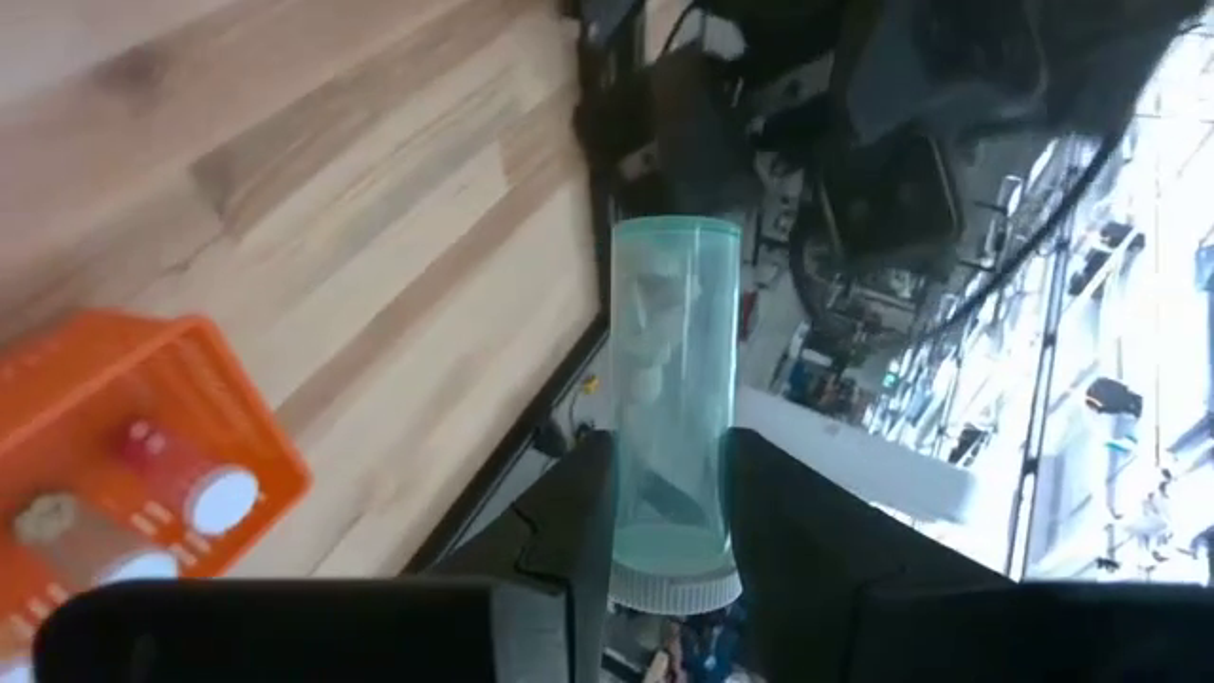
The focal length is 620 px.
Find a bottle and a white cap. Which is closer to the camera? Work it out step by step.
Bottle: pixel (676, 253), depth: about 9.7 cm
White cap: pixel (220, 499), depth: about 23.8 cm
Compare the depths: 9.7 < 23.8
Closer: bottle
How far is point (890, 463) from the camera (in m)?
3.854
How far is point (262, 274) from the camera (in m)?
0.292
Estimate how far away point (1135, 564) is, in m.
2.949
